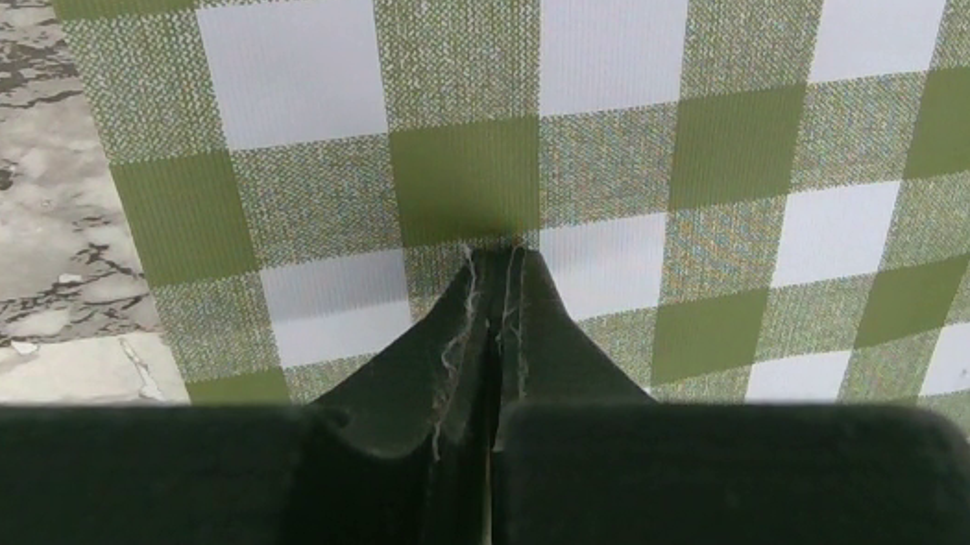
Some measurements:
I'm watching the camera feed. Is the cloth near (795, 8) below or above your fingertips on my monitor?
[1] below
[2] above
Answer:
[2] above
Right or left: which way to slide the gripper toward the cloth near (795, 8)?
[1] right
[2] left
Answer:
[1] right
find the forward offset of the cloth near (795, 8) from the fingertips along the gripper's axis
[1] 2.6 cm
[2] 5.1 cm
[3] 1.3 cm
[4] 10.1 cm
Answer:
[1] 2.6 cm
